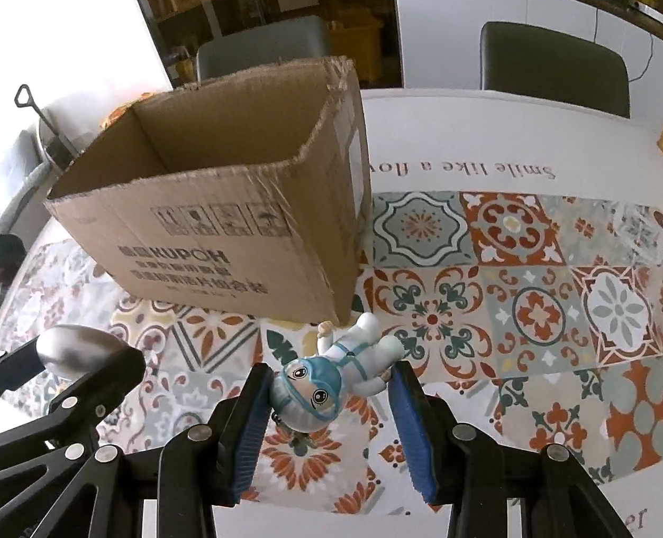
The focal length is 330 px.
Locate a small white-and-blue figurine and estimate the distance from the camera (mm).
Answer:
[326, 380], 102 mm

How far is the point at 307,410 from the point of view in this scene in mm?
98

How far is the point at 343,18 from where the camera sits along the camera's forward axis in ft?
2.896

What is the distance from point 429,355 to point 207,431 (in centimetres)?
18.3

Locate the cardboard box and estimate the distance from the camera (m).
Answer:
(220, 221), 0.164 m

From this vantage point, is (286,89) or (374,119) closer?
(286,89)

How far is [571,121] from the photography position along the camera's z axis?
0.405 metres

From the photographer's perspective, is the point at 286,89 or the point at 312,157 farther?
the point at 286,89

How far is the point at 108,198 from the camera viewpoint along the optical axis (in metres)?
0.164

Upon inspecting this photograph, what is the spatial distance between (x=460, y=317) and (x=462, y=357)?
3.4 centimetres

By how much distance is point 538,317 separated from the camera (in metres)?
0.222

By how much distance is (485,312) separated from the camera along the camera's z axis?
23.4cm

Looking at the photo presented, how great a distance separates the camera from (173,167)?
1.083 ft

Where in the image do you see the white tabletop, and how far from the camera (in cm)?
(432, 121), 42.2 cm

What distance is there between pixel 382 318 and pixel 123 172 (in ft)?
0.940

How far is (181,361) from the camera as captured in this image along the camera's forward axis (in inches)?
9.87

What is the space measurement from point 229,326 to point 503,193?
305 mm

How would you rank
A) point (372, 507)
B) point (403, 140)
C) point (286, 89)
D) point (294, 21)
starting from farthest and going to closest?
1. point (294, 21)
2. point (403, 140)
3. point (286, 89)
4. point (372, 507)

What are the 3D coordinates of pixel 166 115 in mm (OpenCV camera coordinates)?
(-165, -157, 272)

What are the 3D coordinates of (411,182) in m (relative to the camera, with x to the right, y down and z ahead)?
(0.087, -0.096, 0.341)
